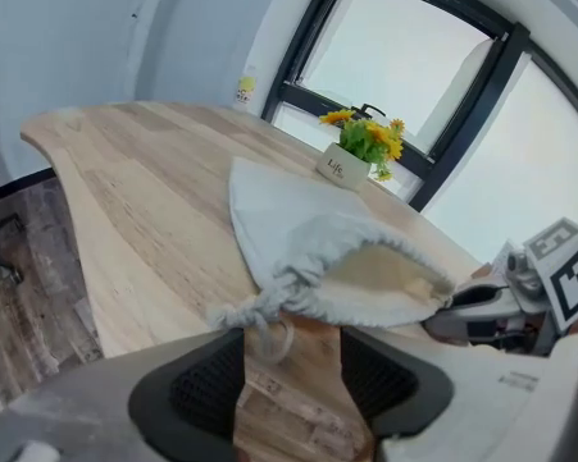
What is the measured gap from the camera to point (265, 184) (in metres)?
0.273

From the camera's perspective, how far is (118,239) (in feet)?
0.411

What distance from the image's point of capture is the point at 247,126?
21.75 inches

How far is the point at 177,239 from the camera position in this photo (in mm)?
152

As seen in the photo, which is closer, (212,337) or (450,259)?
(212,337)

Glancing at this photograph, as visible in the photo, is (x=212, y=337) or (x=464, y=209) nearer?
(x=212, y=337)

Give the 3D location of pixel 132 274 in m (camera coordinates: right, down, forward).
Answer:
(-0.111, 0.031, 0.113)

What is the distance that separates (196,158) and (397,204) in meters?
0.567

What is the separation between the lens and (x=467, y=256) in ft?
1.702

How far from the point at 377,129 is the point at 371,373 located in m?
0.427

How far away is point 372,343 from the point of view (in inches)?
3.33

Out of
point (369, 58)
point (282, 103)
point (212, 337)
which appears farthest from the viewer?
point (282, 103)

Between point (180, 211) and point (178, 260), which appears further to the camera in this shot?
point (180, 211)

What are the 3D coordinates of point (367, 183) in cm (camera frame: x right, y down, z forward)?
(24.9, -15.1, 57.8)

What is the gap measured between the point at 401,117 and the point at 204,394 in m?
1.097

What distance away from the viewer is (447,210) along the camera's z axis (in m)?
0.817

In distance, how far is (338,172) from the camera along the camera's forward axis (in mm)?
413

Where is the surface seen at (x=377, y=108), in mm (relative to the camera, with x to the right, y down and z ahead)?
(433, -604, 798)

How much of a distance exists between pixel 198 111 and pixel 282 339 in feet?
2.075

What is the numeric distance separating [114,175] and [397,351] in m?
0.294

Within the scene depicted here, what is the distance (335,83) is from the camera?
831 millimetres

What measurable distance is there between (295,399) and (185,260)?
0.126m

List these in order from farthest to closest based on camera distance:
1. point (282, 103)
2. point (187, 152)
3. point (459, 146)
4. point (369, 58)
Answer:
1. point (282, 103)
2. point (369, 58)
3. point (459, 146)
4. point (187, 152)
